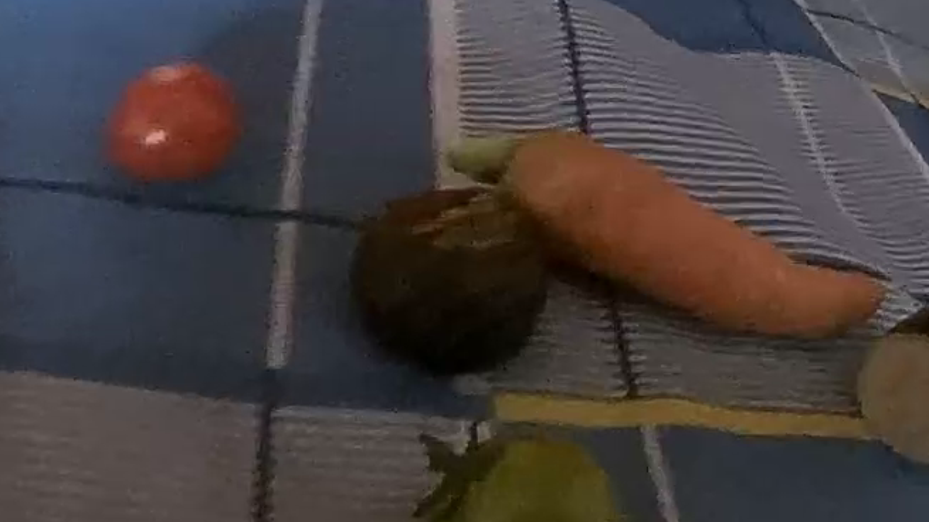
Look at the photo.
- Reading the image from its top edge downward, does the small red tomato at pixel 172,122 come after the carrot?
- No
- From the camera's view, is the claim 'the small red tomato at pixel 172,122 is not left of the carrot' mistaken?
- Yes
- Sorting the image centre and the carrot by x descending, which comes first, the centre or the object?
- The object
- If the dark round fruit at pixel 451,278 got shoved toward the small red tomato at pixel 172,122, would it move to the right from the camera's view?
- No
